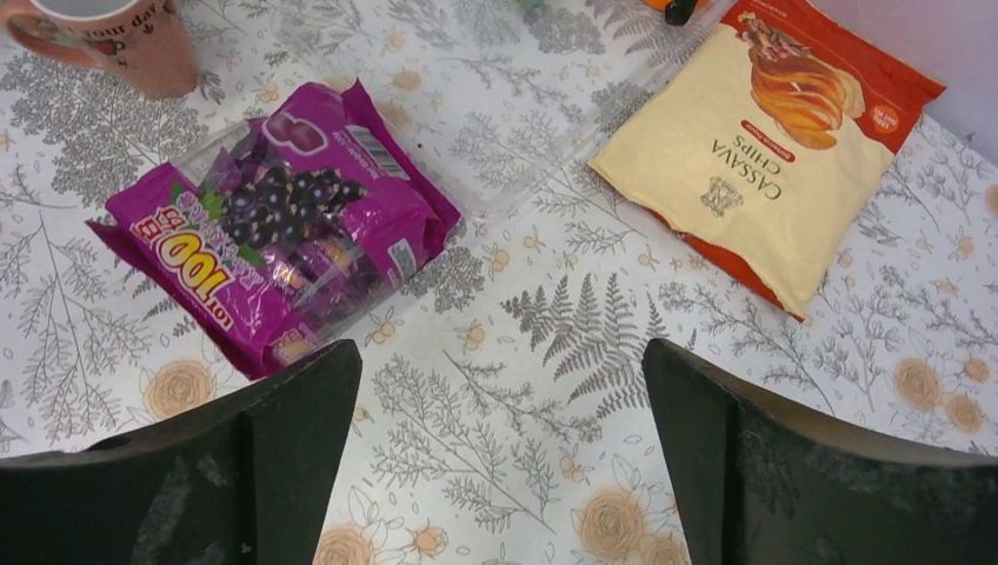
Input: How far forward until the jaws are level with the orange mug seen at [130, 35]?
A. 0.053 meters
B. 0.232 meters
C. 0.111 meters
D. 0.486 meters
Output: B
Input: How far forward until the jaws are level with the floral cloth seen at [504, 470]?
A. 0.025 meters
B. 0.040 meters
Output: B
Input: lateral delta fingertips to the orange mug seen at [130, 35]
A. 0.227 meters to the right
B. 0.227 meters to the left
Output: B
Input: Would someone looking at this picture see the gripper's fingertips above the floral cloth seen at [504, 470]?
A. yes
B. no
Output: A
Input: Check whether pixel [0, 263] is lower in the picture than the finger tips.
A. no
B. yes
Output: A
